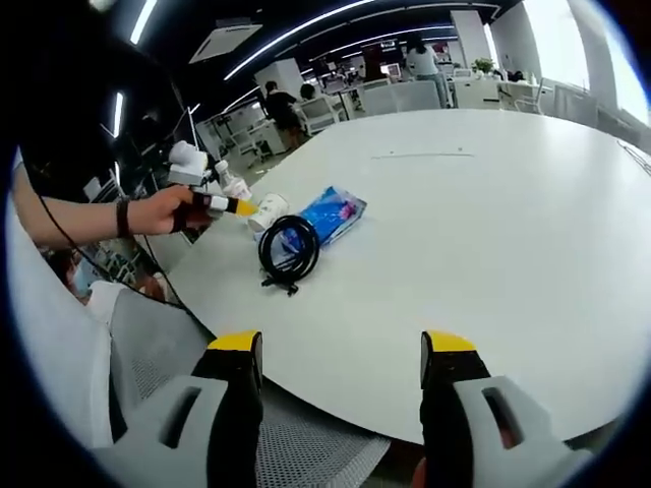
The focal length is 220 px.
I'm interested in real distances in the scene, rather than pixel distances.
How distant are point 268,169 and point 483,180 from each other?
391.9cm

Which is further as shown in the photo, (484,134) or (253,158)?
(253,158)

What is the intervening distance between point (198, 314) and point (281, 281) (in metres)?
0.201

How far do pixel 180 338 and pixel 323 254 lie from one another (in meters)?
0.301

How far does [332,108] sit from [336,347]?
3.011 m

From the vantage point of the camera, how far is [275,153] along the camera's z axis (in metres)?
4.355

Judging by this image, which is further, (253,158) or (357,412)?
(253,158)

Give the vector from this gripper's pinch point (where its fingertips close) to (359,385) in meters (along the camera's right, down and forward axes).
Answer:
(0.013, 0.097, 0.054)

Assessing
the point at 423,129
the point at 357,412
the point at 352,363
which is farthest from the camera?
the point at 423,129

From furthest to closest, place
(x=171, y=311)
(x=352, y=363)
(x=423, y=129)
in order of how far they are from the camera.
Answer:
1. (x=423, y=129)
2. (x=171, y=311)
3. (x=352, y=363)

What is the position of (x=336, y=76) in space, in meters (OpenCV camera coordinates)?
(0.013, -2.797, 2.972)

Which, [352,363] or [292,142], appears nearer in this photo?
[352,363]

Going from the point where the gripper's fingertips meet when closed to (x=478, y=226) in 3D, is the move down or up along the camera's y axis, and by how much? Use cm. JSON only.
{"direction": "up", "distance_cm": 7.3}

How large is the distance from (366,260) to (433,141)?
47.8 cm

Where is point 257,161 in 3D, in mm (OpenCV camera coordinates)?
(-1794, -1776, 4535)

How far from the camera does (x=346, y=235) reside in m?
0.368

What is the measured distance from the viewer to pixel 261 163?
433.0cm

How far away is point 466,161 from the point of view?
0.424m

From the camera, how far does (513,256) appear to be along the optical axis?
0.710 feet

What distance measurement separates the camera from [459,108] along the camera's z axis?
2222 millimetres

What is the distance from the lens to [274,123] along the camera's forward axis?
381.4 centimetres

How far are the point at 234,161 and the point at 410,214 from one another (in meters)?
5.270

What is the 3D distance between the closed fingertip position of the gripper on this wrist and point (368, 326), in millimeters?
117

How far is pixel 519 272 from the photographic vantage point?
0.197 m

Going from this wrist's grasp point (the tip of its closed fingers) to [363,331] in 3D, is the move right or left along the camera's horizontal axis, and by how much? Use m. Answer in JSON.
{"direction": "right", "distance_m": 0.021}

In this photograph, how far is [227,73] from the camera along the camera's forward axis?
141.72 inches

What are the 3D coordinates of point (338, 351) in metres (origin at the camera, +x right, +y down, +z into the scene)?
(0.003, 0.129, 0.220)
